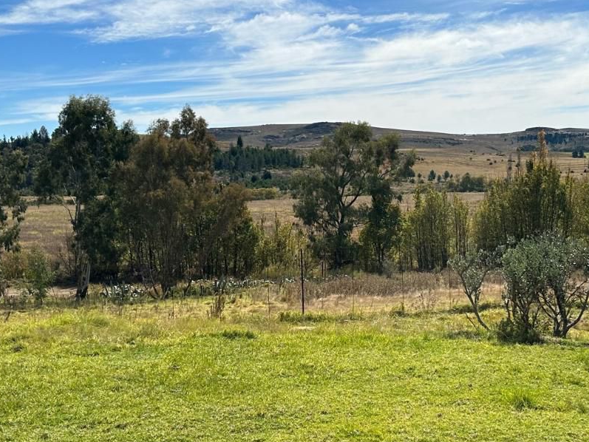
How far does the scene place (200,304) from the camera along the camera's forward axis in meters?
24.7

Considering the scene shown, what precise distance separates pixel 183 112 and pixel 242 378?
27.7 m

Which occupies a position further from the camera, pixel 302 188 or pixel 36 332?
pixel 302 188

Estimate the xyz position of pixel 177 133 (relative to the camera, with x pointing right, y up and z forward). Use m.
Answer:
(-6.12, 4.68, 36.49)

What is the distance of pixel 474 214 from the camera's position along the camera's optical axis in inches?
1570

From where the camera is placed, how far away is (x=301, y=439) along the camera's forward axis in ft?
26.6

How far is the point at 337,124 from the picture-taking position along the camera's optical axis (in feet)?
141

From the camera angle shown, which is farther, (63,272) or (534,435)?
(63,272)

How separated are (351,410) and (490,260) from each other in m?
7.01

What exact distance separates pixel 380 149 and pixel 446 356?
29734mm

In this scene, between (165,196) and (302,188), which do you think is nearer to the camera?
(165,196)

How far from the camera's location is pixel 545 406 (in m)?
9.11

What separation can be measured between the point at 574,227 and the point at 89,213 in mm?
25174

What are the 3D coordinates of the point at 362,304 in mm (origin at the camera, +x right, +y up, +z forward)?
(2340, -2828, 22084)

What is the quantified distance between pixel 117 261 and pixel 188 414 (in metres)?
30.6

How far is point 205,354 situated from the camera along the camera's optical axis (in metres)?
12.6

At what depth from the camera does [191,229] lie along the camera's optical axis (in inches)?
1355

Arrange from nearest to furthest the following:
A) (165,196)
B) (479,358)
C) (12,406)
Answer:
(12,406) → (479,358) → (165,196)

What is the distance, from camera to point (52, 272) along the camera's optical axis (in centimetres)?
3995

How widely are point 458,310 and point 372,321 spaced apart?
3594mm

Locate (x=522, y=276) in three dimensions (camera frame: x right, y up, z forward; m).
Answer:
(4.95, -1.22, 13.69)

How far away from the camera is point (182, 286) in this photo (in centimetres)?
3451

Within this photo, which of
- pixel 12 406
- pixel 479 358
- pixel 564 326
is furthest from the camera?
pixel 564 326
